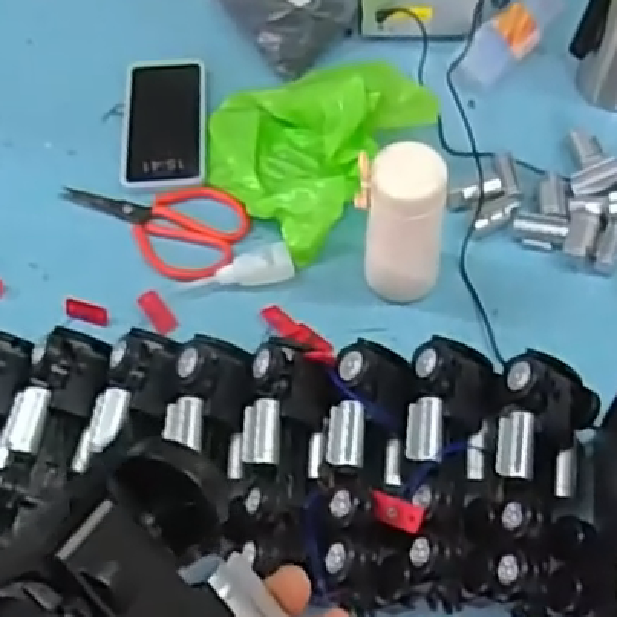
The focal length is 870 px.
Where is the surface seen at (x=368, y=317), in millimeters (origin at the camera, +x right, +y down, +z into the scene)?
(51, 8, 735)

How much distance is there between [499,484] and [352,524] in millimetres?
120

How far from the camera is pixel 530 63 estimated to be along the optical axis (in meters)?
0.878

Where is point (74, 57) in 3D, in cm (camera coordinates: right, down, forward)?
(-23.7, -25.5, 91.7)

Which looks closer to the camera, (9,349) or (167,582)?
(167,582)

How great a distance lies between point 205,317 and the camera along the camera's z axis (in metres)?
0.735

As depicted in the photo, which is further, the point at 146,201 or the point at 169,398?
the point at 146,201

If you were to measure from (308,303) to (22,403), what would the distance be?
0.793 feet

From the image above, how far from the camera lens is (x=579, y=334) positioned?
709 millimetres

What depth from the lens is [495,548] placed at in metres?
0.586

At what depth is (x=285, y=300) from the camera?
74.4 centimetres

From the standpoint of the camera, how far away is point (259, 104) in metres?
0.819

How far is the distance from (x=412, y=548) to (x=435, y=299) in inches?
9.53

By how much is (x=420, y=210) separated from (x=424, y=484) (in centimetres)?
19.9

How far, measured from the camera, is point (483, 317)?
72.4 centimetres

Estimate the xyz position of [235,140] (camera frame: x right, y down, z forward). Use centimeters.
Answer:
(-6.7, -15.6, 82.3)

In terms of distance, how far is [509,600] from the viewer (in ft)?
1.867

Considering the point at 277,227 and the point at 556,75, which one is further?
the point at 556,75

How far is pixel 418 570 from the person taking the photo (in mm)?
566

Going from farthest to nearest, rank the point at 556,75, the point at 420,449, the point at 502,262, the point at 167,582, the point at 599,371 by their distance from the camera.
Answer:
the point at 556,75 → the point at 502,262 → the point at 599,371 → the point at 420,449 → the point at 167,582

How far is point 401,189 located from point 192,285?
0.212 m

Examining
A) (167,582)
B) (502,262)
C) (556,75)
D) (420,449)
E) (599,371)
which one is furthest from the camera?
(556,75)

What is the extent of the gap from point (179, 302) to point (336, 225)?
15.1 centimetres
